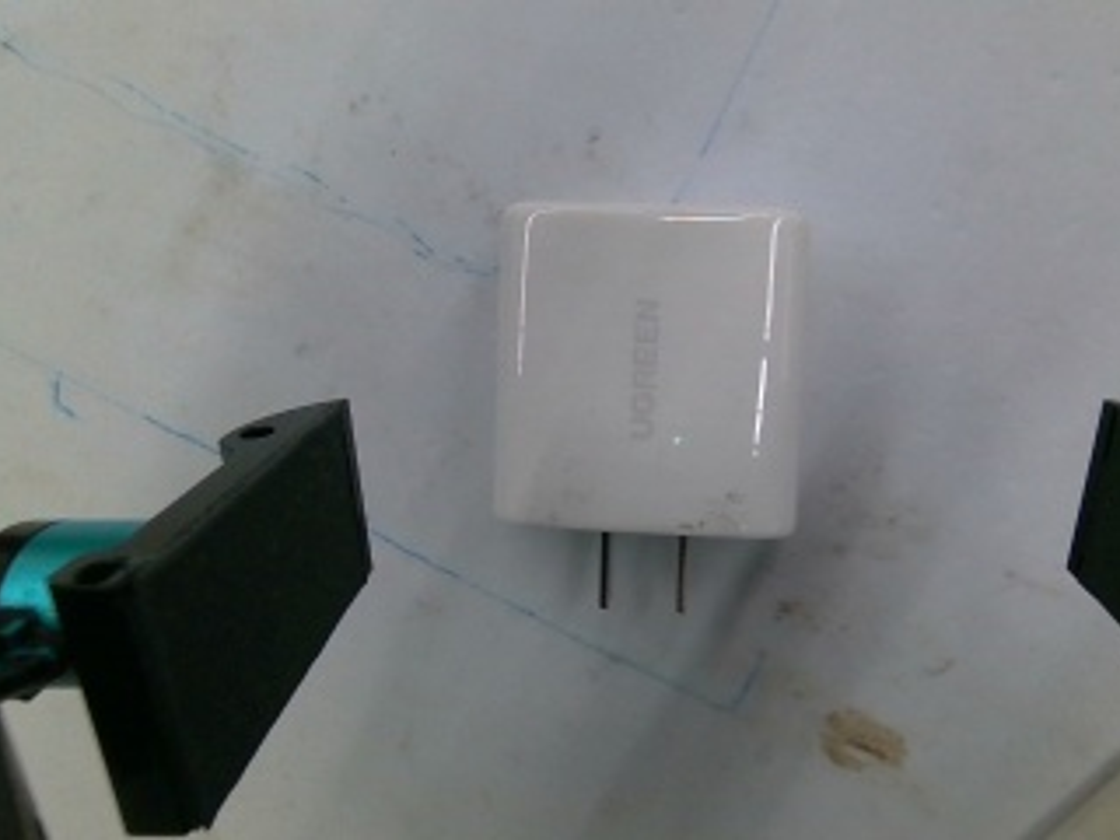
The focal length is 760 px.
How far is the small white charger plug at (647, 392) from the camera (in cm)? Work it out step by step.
Real size ≈ 4.8 cm
Opposite edges: (642, 528), (655, 206)
Size in the image = √((655 - 642)² + (528 - 206)²) = 322 px
Depth = focal length · real size / size in the image = 760 · 4.8 / 322 = 11.3 cm
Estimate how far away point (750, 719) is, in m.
0.14
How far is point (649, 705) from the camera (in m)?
0.14
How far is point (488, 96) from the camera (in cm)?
13.8
